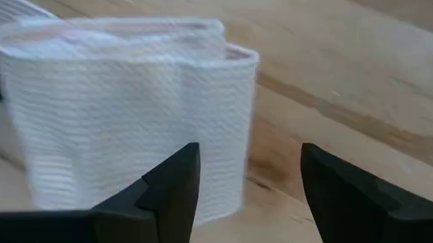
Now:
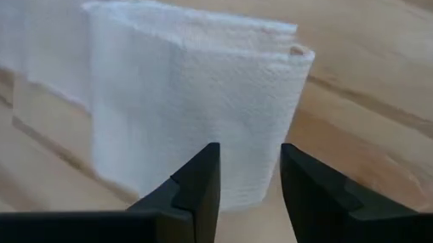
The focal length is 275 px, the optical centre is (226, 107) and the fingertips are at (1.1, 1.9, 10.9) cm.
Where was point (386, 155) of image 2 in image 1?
[290, 136]
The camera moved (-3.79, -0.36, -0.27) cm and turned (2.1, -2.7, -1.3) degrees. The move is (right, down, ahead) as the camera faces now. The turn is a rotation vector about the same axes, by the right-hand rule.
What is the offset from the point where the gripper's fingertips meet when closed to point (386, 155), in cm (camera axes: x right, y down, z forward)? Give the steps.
Same point in image 1: (290, 136)
Lens distortion: small
Without the rotation = (290, 136) rotated by (-2.1, 2.7, 1.3) degrees = (303, 148)
Parallax in x = 303 - 386 = -83 px
Pixels from centre = 303 - 226 = 77 px
Depth = (focal length * move right - pixels from centre * move ahead) / parallax = (275 * (-3.79) - 77 * (-0.27)) / (-83) = (-1042.25 - (-20.79)) / (-83) = -1021.46 / (-83) = 12.3 cm
Right of the camera = (x - centre x) * depth / focal length = (386 - 226) * 12.3 / 275 = 7.2 cm
Down from the camera = (y - centre y) * depth / focal length = (155 - 107) * 12.3 / 275 = 2.1 cm
From the fingertips = (right, down, depth) - fingertips = (7.2, 2.1, 12.3) - (1.1, 1.9, 10.9) = (6.1, 0.2, 1.4) cm
Between the fingers? no
